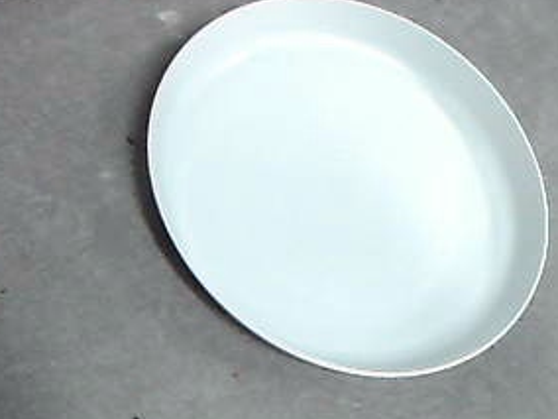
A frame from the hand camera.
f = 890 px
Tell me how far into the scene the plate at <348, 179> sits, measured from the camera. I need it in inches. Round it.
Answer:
It's roughly 16 in from the lens.
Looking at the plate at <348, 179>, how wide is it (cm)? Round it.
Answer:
That'd be about 19 cm.
